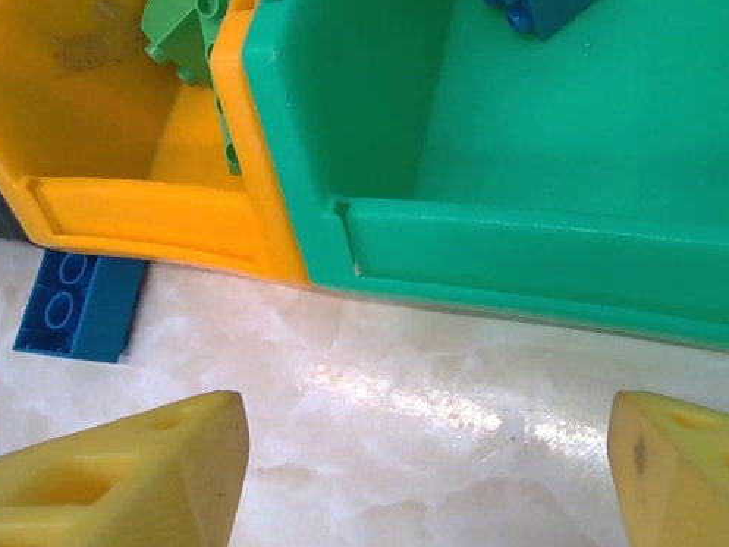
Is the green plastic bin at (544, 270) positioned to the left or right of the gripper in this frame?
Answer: Right.
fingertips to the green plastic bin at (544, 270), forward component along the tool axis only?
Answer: Approx. 3.9 centimeters.
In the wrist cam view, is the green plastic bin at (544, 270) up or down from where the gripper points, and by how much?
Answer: 0.4 centimeters up.
